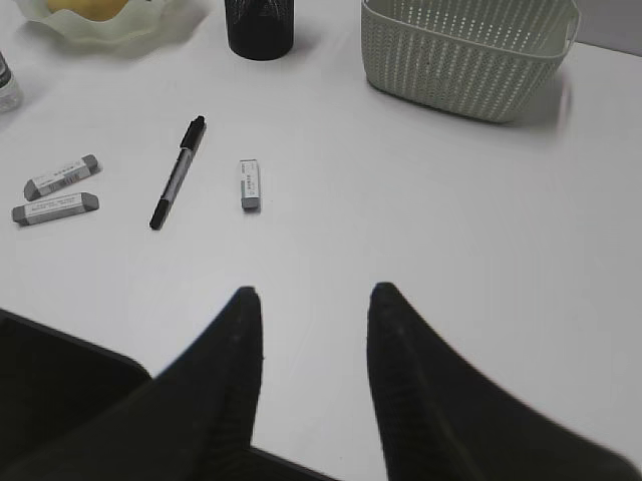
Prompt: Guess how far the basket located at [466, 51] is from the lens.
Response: Estimated at 442 millimeters.

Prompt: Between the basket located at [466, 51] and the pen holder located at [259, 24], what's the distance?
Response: ~224 millimeters

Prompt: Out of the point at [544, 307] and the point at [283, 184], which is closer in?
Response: I'd say the point at [544, 307].

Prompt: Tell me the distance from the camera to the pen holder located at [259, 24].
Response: The camera is 530 millimeters from the pen holder located at [259, 24].

